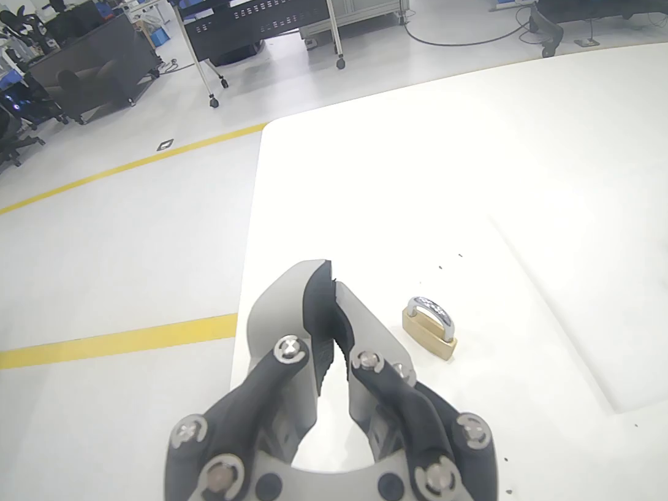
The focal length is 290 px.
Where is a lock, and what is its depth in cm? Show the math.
Location: (429, 330)
Edge pixels: (404, 308), (457, 343)
Span in the image = sqrt((457 - 404)**2 + (343 - 308)**2) = 64 px
Physical span ~ 4.5 cm
Distance = focal length * physical span / span in the image = 290 * 4.5 / 64 = 20.4 cm
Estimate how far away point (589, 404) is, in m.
0.19
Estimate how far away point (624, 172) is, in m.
0.29
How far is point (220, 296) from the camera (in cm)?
121.2
